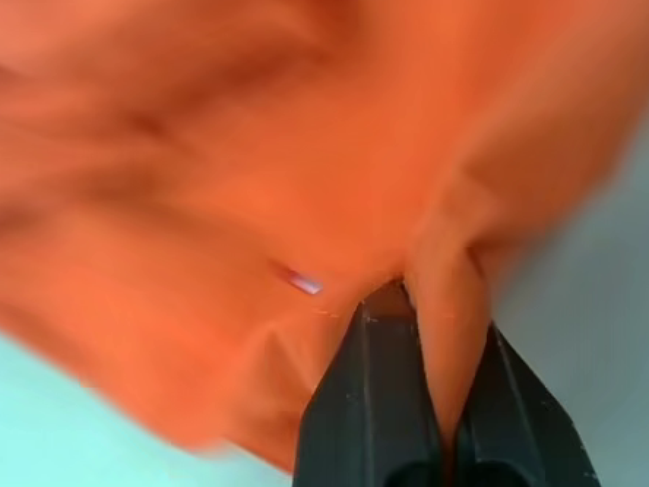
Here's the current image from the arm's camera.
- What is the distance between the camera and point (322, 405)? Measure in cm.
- Roughly 6.6 centimetres.
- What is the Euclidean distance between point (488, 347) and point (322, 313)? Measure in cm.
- My estimate is 4.1 centimetres.
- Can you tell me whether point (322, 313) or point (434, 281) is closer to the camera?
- I'd say point (434, 281).
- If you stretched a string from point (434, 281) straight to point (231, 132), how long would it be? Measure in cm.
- approx 8.8 centimetres
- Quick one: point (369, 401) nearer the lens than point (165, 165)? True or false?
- true
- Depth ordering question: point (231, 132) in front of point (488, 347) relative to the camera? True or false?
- false
